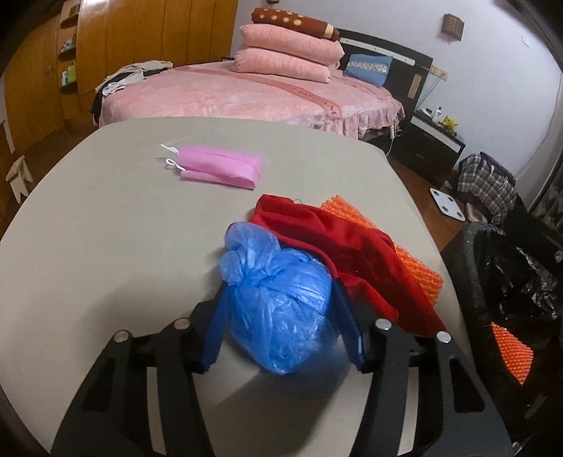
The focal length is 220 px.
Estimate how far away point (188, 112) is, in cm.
46.3
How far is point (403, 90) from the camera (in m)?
1.413
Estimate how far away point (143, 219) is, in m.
0.163
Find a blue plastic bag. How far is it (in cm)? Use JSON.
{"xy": [278, 289], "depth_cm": 10.3}
